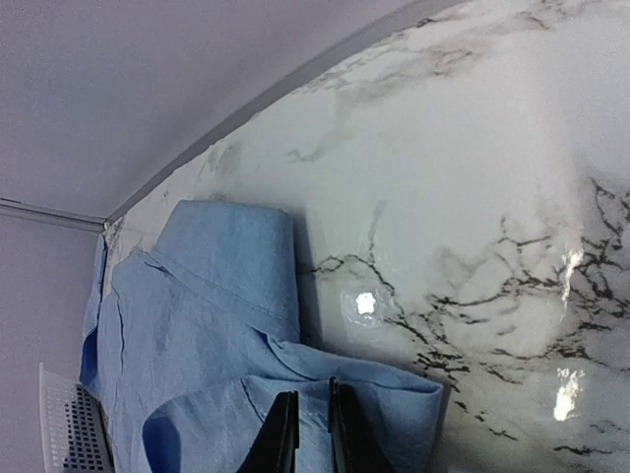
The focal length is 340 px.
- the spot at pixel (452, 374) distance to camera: 7.5 centimeters
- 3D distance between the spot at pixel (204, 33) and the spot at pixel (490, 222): 15.3 centimeters
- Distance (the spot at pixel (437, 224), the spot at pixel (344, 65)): 7.9 centimeters
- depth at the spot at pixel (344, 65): 12.5 centimeters
